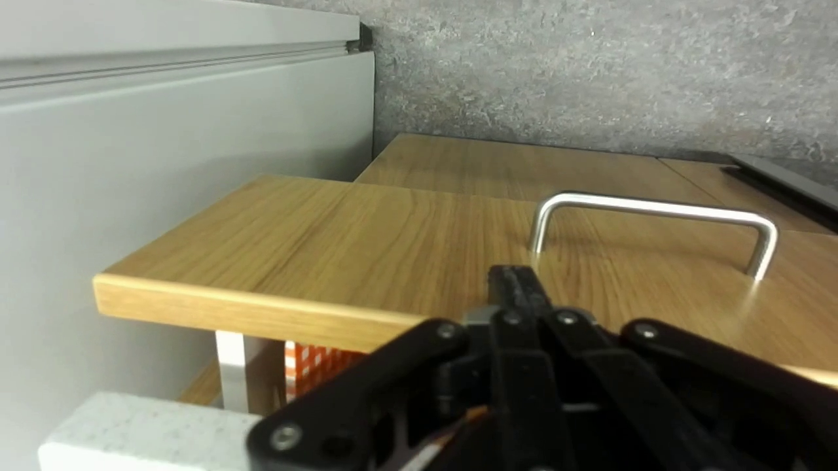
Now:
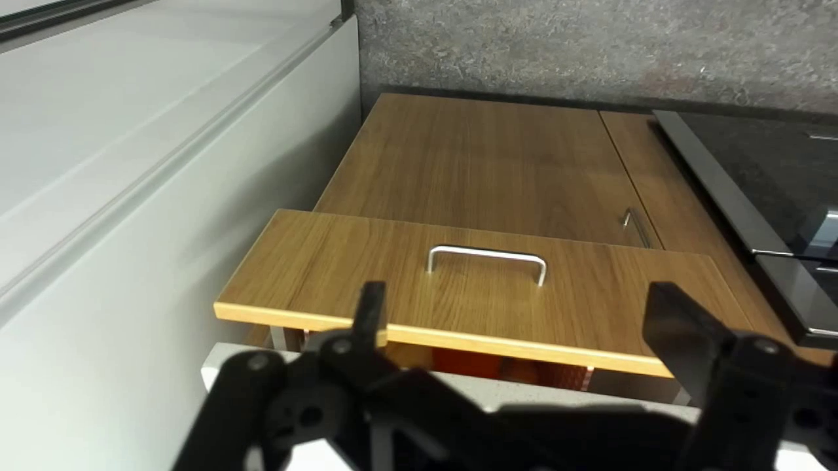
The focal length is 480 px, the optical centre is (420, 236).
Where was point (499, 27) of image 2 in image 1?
[535, 69]
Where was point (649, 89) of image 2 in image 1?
[706, 141]
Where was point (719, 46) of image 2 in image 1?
[786, 93]
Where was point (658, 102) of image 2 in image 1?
[720, 155]
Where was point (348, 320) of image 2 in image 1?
[387, 316]
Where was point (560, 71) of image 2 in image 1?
[604, 120]
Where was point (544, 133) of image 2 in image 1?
[602, 169]
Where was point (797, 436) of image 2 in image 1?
on the gripper
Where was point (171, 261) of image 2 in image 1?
[58, 239]
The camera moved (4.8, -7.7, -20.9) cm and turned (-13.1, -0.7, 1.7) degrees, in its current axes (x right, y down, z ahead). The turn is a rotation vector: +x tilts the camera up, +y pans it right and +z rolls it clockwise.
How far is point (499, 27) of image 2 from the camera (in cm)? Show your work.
Same point in image 1: (535, 69)
Lens distortion: small
Without the rotation = (535, 69) rotated by (13.1, 0.7, -1.7) degrees = (548, -72)
Parallax in y = -72 - 27 = -99 px
Pixels from centre = -72 - 236 = -308 px
Depth = (focal length * move down - pixels from centre * move ahead) / parallax = (480 * (-7.7) - (-308) * (-20.9)) / (-99) = (-3696 - 6437.2) / (-99) = -10133.2 / (-99) = 102.4 cm
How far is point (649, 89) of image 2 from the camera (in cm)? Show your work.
Same point in image 1: (706, 141)
Lens distortion: small
Without the rotation = (706, 141) rotated by (13.1, 0.7, -1.7) degrees = (732, 8)
Parallax in x = 732 - 649 = 83 px
Pixels from centre = 732 - 420 = 312 px
Depth = (focal length * move right - pixels from centre * move ahead) / parallax = (480 * 4.8 - 312 * (-20.9)) / 83 = (2304 - (-6520.8)) / 83 = 8824.8 / 83 = 106.3 cm
